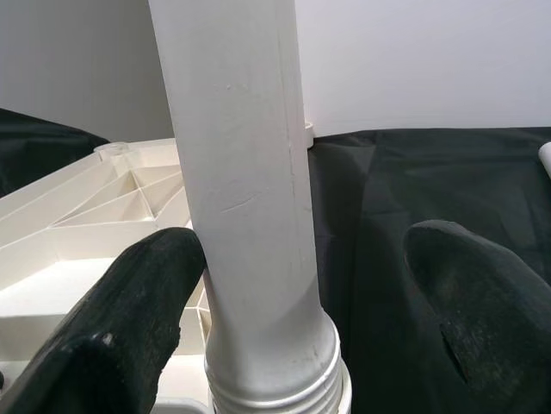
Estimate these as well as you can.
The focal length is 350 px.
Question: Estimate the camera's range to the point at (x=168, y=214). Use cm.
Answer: The camera is 31.8 cm from the point at (x=168, y=214).

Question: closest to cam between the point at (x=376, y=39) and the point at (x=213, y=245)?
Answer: The point at (x=213, y=245) is closer.

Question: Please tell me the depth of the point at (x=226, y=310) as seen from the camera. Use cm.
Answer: 9.8 cm or so.

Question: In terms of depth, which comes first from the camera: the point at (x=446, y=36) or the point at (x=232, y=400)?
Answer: The point at (x=232, y=400), by the look of it.

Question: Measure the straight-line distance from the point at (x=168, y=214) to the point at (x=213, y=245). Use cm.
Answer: Around 24.0 cm, point to point.

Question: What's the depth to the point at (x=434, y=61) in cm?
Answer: 46.7 cm.

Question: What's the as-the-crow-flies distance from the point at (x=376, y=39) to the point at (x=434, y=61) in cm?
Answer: 8.3 cm or so.

